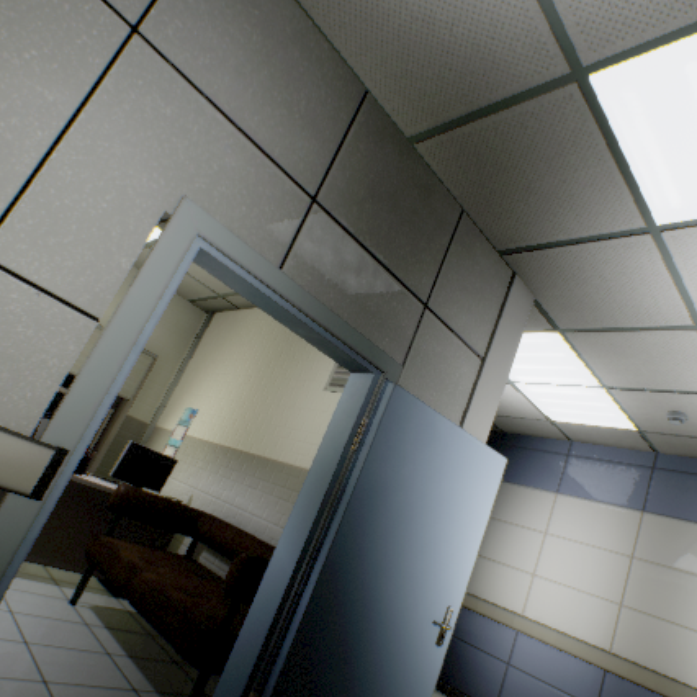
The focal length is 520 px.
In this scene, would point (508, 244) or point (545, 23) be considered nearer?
point (545, 23)

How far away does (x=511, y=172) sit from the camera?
9.30ft

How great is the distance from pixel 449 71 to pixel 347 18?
50cm

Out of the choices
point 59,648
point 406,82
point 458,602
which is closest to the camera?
point 406,82

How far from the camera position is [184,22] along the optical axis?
2.19 metres

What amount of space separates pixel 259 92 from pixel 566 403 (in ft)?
14.0

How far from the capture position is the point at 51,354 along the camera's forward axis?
6.16 feet

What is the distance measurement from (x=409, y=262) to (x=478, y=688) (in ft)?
16.7

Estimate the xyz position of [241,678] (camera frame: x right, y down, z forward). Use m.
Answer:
(-0.49, 1.52, 2.34)

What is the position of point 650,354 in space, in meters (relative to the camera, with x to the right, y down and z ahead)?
(2.30, 0.05, 3.82)

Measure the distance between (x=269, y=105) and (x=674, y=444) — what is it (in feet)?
16.4

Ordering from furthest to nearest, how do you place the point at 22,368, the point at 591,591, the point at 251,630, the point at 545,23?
the point at 591,591 > the point at 251,630 > the point at 545,23 > the point at 22,368

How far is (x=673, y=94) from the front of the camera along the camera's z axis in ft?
6.88

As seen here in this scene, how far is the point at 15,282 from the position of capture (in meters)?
1.82

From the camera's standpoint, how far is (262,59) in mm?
2411

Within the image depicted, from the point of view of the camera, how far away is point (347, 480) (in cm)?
264

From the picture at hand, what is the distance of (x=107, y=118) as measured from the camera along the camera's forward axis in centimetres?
201

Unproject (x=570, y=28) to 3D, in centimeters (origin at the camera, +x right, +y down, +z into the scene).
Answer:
(86, -123, 206)

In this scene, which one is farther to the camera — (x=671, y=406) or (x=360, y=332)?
(x=671, y=406)

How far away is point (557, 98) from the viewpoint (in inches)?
92.3

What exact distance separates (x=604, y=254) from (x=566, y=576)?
401 centimetres

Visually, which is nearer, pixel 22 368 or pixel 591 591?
pixel 22 368

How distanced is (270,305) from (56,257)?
0.88m
